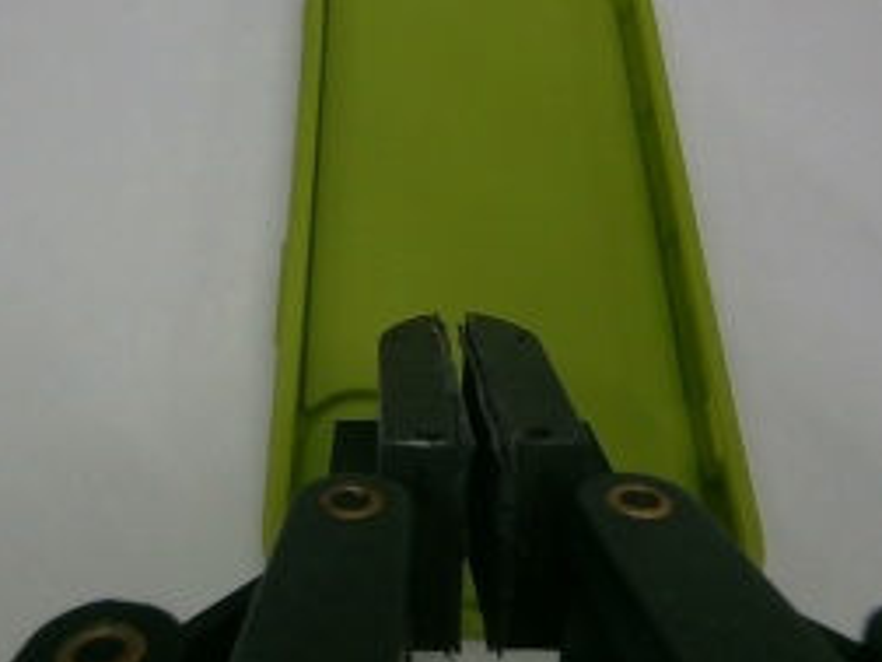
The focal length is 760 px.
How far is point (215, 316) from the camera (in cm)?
13.8
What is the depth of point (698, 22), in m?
0.181
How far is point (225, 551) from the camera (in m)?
0.120
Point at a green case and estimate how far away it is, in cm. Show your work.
Location: (488, 197)
Opposite edges: (288, 230), (698, 242)
Size in the image = sqrt((698 - 288)**2 + (242 - 230)**2) = 410 px
Actual size ~ 7.9 cm
Distance from the camera = focal length * actual size / size in the image = 760 * 7.9 / 410 = 14.6 cm
